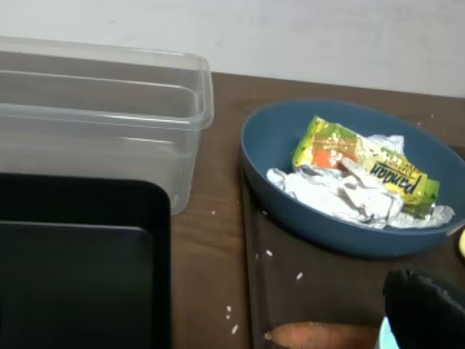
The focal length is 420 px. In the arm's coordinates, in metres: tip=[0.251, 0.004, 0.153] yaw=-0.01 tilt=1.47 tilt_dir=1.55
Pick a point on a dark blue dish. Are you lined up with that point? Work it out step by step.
Dark blue dish: at (274, 127)
Going straight down, the gripper lands: below the image
Offset right in the image ≈ 0.099 m
Offset up in the image ≈ 0.307 m
Image right, in the arm's axes = (cos(yaw), sin(yaw)) = (cos(-0.01), sin(-0.01)) = (1.000, -0.010)
Image up, in the arm's axes = (-sin(yaw), cos(yaw)) = (0.010, 1.000)
Move = offset right × image right + offset up × image up = 0.099 × (1.000, -0.010) + 0.307 × (0.010, 1.000) = (0.102, 0.306) m
Goal = tip + move = (0.251, 0.004) + (0.102, 0.306) = (0.353, 0.310) m
Length of the move = √(0.102² + 0.306²) = 0.323 m
Lined up (within 0.02 m)? 0.323 ≥ 0.02, so no
